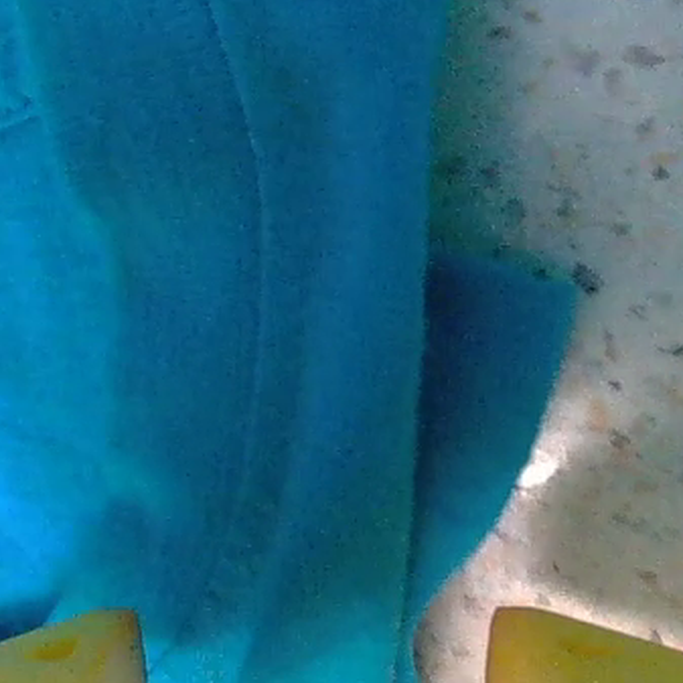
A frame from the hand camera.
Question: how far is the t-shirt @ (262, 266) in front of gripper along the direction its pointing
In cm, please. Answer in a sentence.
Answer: The approach-axis offset between the TCP and the t-shirt @ (262, 266) is 1 centimetre.

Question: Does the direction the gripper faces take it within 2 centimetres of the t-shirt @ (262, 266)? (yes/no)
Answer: no

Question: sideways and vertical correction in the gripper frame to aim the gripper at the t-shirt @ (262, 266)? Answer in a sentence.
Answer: The alignment correction needed for the t-shirt @ (262, 266) in the end effector's frame is 0.6 centimetres to the left and 4.4 centimetres up.

